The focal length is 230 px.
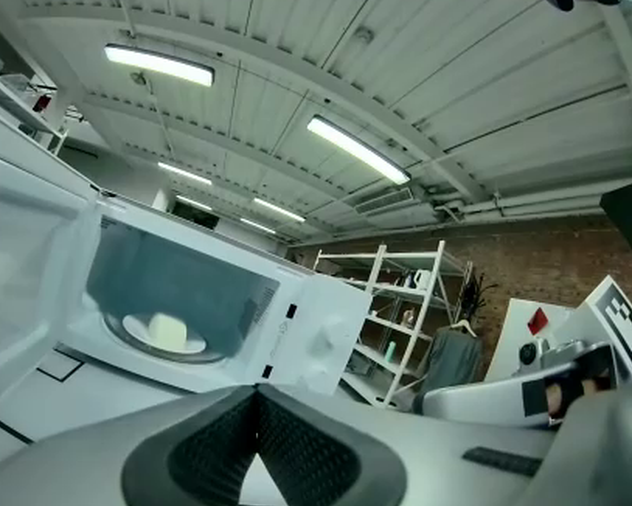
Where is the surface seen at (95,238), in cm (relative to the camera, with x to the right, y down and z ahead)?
(-29.0, -2.6, 22.7)

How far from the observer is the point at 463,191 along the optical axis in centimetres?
266.7

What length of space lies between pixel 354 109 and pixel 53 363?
2.527 metres

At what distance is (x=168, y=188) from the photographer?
11.751ft

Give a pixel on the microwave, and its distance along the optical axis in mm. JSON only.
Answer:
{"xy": [320, 337], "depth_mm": 325}

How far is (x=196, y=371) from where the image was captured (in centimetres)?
28.3

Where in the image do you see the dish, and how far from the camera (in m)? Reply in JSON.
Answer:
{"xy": [168, 329], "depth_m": 0.309}

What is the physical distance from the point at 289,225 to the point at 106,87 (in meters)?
3.723

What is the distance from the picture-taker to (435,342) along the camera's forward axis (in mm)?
2069

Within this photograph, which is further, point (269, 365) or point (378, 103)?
point (378, 103)

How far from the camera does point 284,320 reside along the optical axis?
33.1cm

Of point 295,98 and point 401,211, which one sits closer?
point 295,98

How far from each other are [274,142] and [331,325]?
3.378 metres

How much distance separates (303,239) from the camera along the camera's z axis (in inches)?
175.66

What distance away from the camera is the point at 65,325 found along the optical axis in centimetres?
19.4

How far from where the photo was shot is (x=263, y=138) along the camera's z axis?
3154mm

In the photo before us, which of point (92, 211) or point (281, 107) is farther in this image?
point (281, 107)

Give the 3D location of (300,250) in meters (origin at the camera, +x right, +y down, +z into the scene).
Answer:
(-0.282, -0.046, 4.397)

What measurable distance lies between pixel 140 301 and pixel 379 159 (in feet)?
8.149
